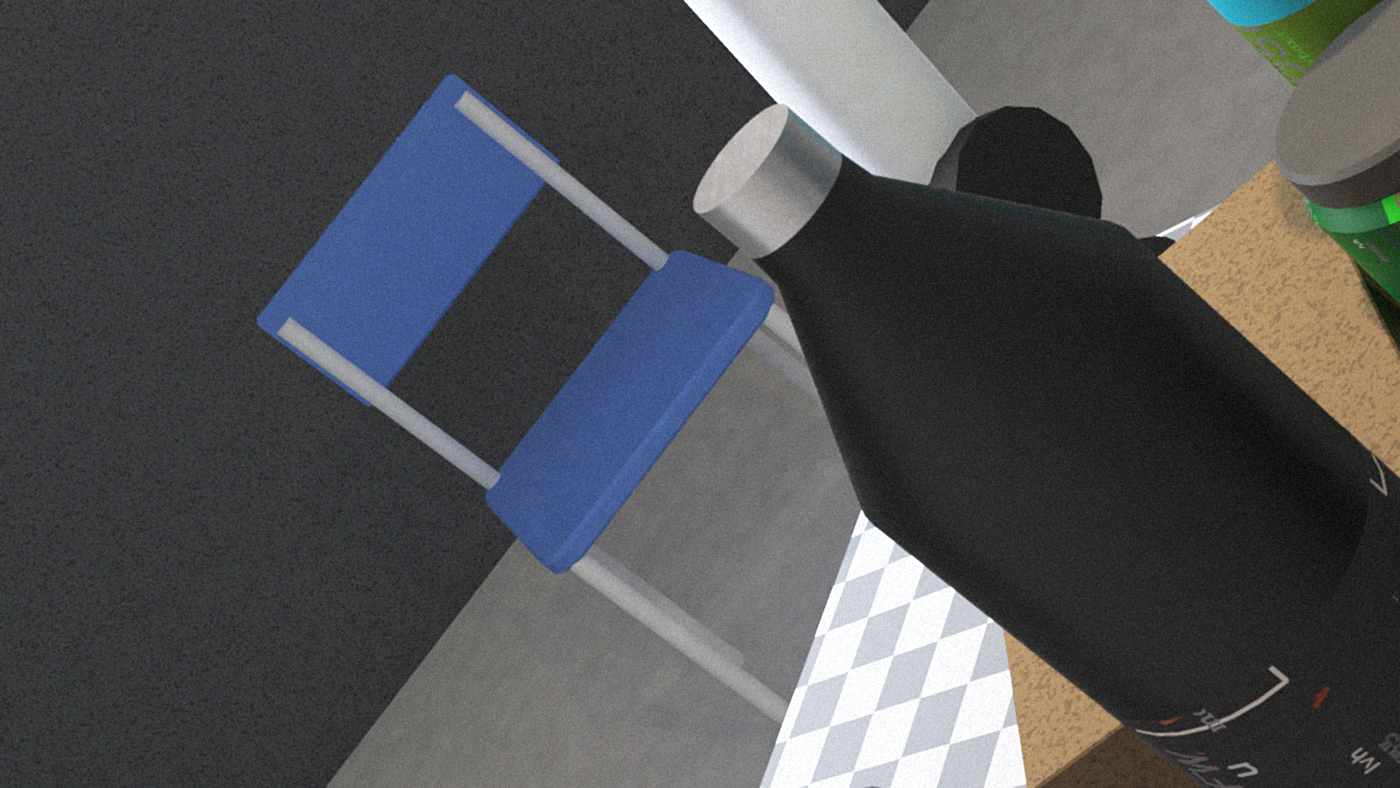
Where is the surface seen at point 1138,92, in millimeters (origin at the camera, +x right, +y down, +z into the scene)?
(664, -457, 3185)

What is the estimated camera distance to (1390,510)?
478 millimetres

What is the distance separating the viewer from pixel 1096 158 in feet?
10.356

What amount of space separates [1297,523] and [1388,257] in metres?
0.175

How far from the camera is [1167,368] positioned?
1.463 ft

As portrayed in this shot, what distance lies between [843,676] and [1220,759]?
466 mm

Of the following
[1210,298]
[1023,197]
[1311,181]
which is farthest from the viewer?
[1023,197]

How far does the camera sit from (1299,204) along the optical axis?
0.707m

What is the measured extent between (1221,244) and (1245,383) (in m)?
0.282

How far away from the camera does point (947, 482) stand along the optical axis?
0.448 metres

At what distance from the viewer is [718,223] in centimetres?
44.9

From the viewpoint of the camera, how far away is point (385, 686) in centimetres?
412.3

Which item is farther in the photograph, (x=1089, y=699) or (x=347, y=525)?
(x=347, y=525)

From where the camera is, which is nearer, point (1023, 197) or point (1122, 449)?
point (1122, 449)

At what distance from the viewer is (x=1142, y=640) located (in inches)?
18.22

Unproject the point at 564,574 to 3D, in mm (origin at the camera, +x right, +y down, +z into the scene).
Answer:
(-246, 328, 3821)

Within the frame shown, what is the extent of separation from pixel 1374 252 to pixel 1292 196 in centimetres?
11.0
